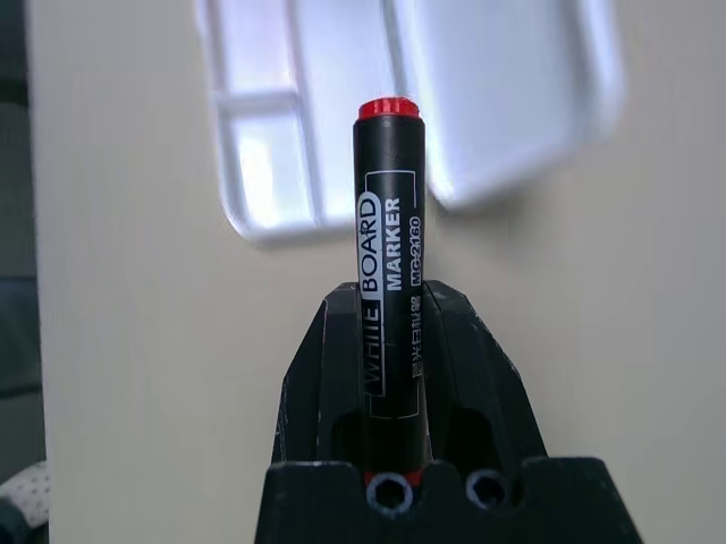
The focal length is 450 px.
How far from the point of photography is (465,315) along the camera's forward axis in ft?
0.318

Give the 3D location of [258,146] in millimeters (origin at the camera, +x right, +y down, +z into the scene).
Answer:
(-45, -58, 207)

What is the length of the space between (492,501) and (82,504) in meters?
0.195

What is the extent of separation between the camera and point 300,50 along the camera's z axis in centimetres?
21.1

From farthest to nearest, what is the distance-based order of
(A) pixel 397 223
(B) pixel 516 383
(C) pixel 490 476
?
1. (A) pixel 397 223
2. (B) pixel 516 383
3. (C) pixel 490 476

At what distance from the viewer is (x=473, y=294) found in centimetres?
21.3

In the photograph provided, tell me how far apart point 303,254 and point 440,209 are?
0.069 meters

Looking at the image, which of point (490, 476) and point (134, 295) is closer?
point (490, 476)

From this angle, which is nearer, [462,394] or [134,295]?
[462,394]

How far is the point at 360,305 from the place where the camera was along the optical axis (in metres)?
0.107

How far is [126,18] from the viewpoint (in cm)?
20.7

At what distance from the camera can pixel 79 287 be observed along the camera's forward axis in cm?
19.5

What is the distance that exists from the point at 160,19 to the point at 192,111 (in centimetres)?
4.7

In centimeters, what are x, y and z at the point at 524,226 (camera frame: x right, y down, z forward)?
(8.3, -2.2, 21.9)

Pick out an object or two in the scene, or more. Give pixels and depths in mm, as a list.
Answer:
- red marker (388, 227): 108 mm

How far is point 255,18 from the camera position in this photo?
8.30 inches

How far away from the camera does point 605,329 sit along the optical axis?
217mm

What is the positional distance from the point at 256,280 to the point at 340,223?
4.6 cm
